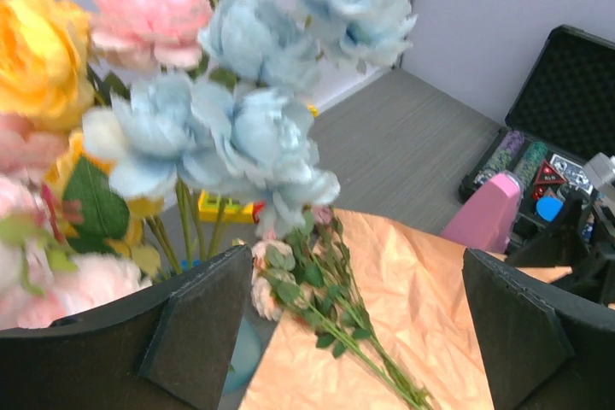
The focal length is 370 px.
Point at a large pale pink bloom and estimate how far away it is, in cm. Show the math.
Location: (31, 149)
Edges: (23, 177), (33, 129)
Size in the image = sqrt((33 - 23)**2 + (177 - 129)**2) = 49 px
True size ~ 3.2 cm
Distance = focal length * true size / size in the image = 370 * 3.2 / 49 = 24.2 cm
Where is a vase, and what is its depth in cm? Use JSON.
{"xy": [248, 348], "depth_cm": 48.8}
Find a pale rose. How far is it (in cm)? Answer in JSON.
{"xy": [104, 281], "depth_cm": 19.4}
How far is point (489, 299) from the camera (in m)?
0.118
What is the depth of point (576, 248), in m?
0.433
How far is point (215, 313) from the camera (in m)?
0.113
